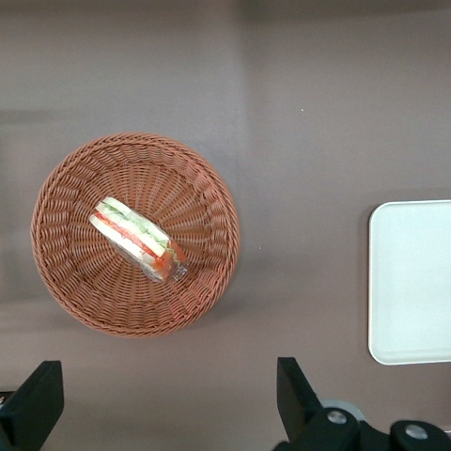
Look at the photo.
- Pushing it away from the image centre, which direction does the basket at <74, 281> go: left or right?
= left
- Which side of the basket at <74, 281> would you tap to send it toward the middle of the picture, right or left?
= left
- Suppose the sandwich moved straight down the image without any sideways drift. Would it end up in the left half of the frame?
= yes
